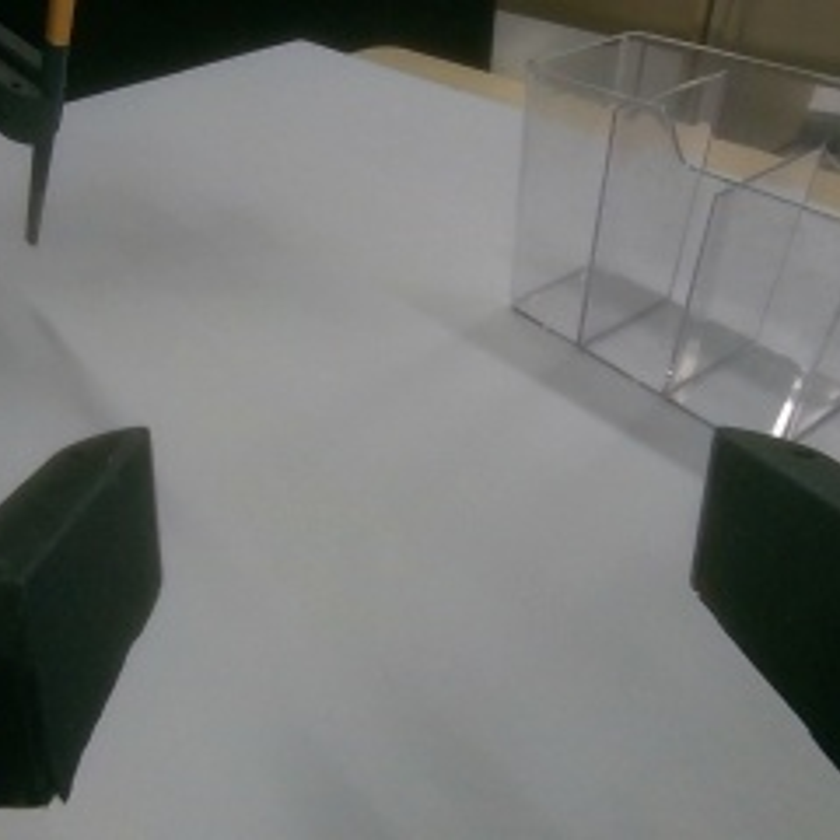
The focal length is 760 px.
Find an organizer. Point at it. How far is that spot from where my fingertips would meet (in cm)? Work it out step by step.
Where the fingertips would meet: at (416, 479), depth ≈ 11.2 cm
Organizer: at (719, 320), depth ≈ 24.9 cm
Ahead = object depth - fingertip depth = 24.9 - 11.2 = 13.7 cm
Right of the fingertips ≈ 11.1 cm
Down from the fingertips ≈ -4.2 cm
Straight-line distance = √(ahead² + right² + down²) = √(13.7² + 11.1² + (-4.2)²) = 18.1 cm
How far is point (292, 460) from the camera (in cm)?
27.2
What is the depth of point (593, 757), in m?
0.188
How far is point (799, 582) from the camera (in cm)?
8.2
